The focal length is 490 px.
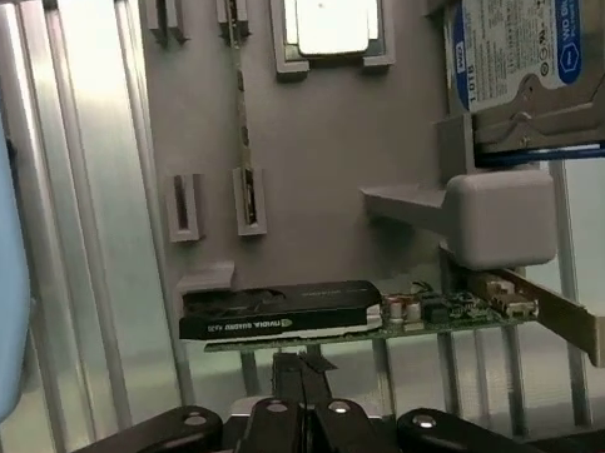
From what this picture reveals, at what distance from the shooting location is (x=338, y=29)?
262mm

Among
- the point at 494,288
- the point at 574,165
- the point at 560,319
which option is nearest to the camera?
the point at 560,319

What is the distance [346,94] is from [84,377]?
0.23m

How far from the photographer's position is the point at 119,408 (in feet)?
0.96

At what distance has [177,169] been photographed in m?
0.28

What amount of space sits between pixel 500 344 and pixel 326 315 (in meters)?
0.15

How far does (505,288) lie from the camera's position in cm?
23.9

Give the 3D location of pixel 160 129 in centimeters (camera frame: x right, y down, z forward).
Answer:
(-8.0, -5.5, 27.3)

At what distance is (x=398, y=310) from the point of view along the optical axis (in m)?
0.23

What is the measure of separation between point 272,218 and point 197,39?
0.357 feet

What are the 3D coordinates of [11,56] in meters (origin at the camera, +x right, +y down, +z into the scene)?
(-0.166, -0.097, 0.269)

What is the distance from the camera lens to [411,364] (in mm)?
306

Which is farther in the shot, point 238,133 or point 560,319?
point 238,133

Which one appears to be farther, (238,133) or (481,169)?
(238,133)

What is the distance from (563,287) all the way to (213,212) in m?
0.22

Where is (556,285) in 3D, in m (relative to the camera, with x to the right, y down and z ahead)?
(0.155, 0.036, 0.309)

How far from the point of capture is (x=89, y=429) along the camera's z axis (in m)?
0.29

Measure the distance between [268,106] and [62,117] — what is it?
4.69 inches

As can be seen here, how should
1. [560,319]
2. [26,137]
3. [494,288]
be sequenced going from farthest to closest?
[26,137] → [494,288] → [560,319]

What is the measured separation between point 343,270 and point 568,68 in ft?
0.52

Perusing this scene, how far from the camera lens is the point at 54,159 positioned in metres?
0.28

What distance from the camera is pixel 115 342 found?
289 mm
